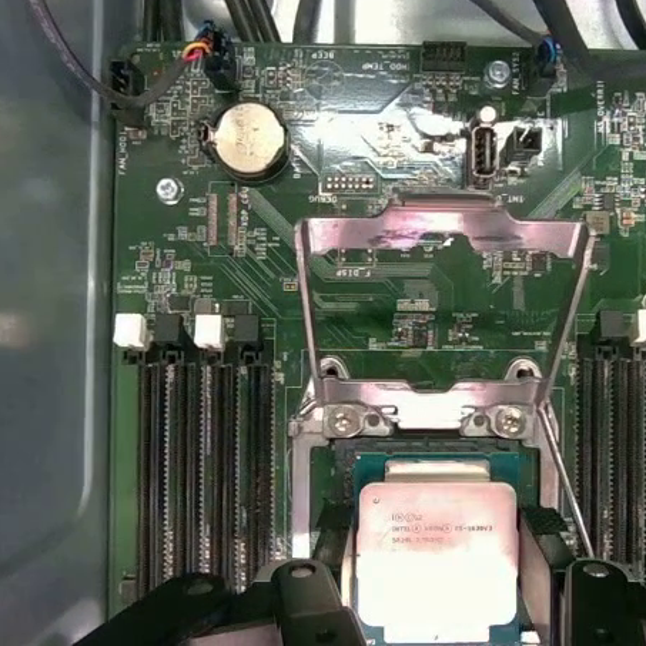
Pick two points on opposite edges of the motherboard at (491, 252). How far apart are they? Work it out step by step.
Actual size ≈ 14.1 cm
Opposite edges: (483, 544), (498, 47)
Size in the image = √((498 − 483)² + (544 − 47)²) = 497 px
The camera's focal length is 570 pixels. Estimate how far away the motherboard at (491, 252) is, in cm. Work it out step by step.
Depth = focal length × actual size / size in the image = 570 × 14.1 / 497 = 16.2 cm
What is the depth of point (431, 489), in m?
0.152
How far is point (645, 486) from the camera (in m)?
0.162
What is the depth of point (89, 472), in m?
0.153
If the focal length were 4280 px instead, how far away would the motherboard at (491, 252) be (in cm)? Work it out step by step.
Depth = focal length × actual size / size in the image = 4280 × 14.1 / 497 = 121.4 cm
